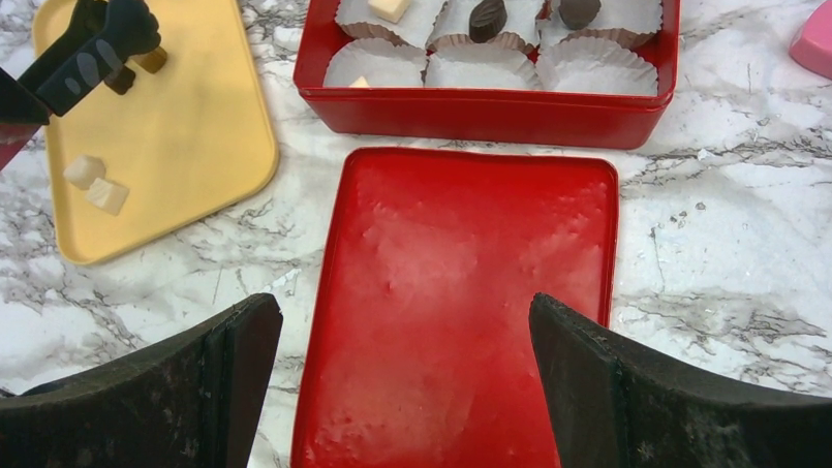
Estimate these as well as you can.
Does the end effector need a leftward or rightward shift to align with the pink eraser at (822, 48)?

It's right for the pink eraser at (822, 48).

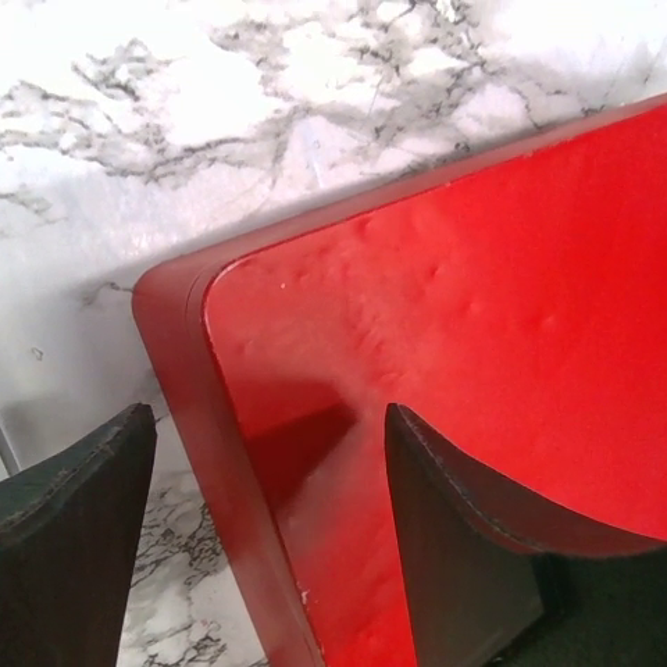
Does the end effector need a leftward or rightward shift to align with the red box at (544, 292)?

It's right for the red box at (544, 292).

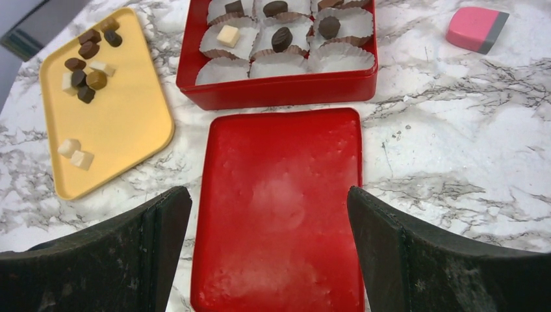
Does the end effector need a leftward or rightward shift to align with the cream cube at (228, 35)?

It's left for the cream cube at (228, 35).

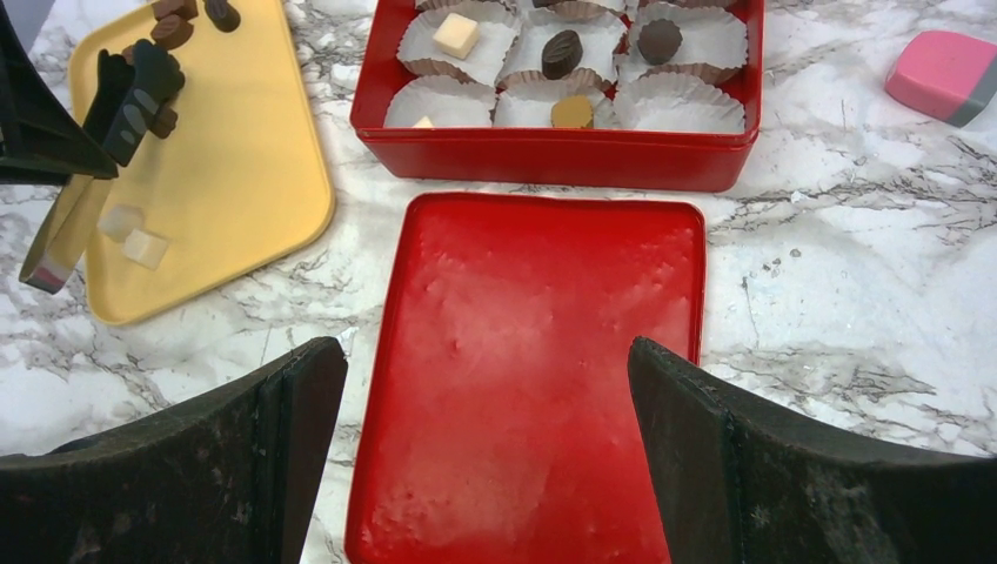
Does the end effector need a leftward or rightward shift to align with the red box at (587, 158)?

It's right for the red box at (587, 158).

